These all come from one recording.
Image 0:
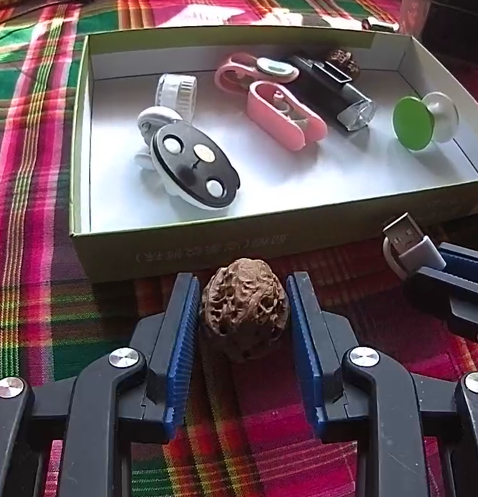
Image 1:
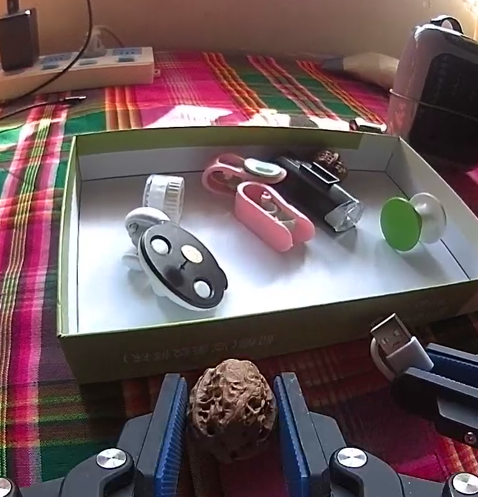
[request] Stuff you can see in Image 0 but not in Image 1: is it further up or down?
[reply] down
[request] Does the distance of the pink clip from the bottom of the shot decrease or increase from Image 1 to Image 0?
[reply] increase
